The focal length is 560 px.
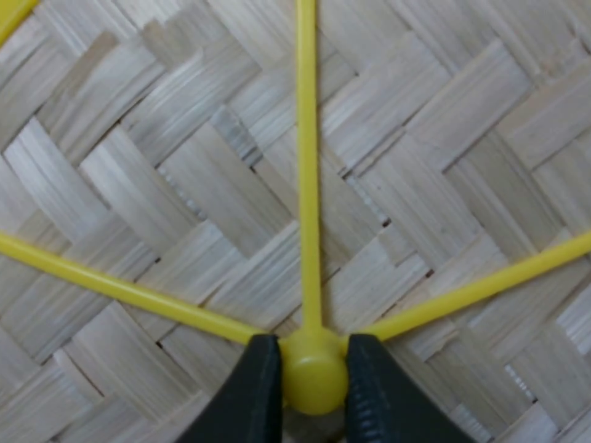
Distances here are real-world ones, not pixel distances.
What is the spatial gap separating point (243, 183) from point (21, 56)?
56mm

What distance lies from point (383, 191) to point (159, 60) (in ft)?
0.185

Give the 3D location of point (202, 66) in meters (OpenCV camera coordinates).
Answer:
(-0.020, -0.034, 0.122)

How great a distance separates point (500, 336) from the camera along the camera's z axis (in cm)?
12.5

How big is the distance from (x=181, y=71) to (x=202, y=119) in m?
0.011

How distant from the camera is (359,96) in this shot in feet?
0.397

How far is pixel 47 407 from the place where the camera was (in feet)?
0.423

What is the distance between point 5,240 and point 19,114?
0.028 metres

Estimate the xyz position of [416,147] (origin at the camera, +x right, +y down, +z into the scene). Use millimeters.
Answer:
(26, -16, 122)

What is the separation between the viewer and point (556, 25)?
0.120m

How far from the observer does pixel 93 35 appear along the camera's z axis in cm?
12.3

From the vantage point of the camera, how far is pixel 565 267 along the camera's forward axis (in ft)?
0.409

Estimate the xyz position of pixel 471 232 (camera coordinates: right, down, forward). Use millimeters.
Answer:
(39, 3, 123)

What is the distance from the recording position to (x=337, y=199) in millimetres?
122

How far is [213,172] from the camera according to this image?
12.1cm

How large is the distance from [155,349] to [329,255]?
0.147ft

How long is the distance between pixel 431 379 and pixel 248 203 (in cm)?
5.7

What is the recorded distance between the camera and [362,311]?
0.405 ft
